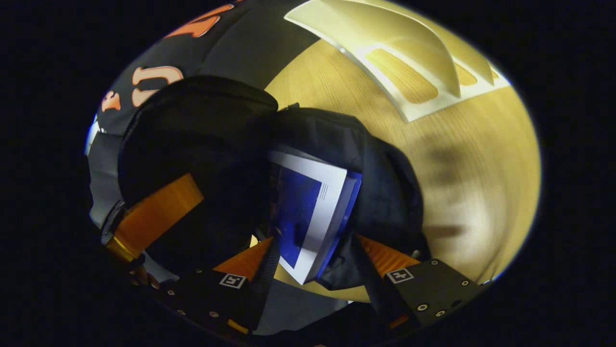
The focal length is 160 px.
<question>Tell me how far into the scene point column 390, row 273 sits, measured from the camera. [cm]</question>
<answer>6.2</answer>
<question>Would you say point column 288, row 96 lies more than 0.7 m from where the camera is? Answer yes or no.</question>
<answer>No</answer>
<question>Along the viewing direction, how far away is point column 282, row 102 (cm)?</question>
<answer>38.6</answer>
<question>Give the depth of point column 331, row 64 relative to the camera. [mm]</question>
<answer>249</answer>
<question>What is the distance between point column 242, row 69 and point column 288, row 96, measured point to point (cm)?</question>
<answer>27.3</answer>
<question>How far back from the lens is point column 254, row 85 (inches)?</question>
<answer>19.6</answer>
